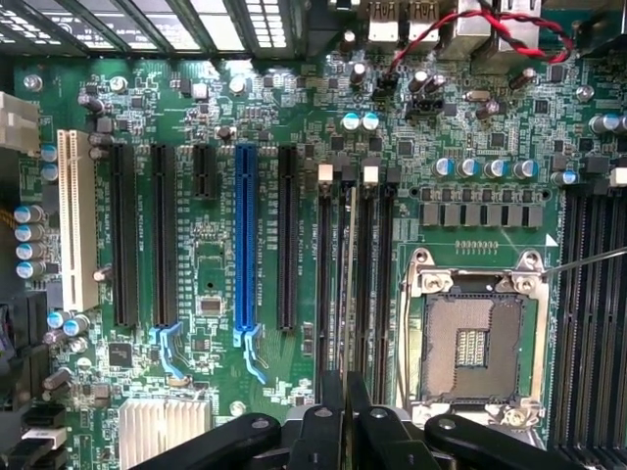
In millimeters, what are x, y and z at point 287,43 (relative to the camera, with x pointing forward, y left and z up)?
(171, 11, 88)

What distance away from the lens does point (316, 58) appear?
18.9 centimetres

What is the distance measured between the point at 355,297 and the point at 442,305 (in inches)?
1.76

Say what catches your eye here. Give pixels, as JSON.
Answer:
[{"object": "ram", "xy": [345, 295]}]

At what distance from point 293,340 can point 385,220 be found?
7.8cm

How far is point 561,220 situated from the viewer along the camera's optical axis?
195 mm

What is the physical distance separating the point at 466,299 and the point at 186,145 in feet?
0.53

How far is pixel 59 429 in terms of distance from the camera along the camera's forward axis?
0.20 metres

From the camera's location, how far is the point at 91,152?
7.13 inches

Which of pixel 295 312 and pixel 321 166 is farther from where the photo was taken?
pixel 295 312

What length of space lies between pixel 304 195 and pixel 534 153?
0.12 meters

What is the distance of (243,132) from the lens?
0.19 m

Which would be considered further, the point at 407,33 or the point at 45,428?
the point at 45,428

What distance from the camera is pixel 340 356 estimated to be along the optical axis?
19.9cm

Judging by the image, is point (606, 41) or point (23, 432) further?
point (23, 432)

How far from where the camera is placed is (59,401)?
0.20 m

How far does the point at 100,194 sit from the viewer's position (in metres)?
0.19

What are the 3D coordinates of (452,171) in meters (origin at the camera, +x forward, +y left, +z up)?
(0.193, -0.070, 0.034)
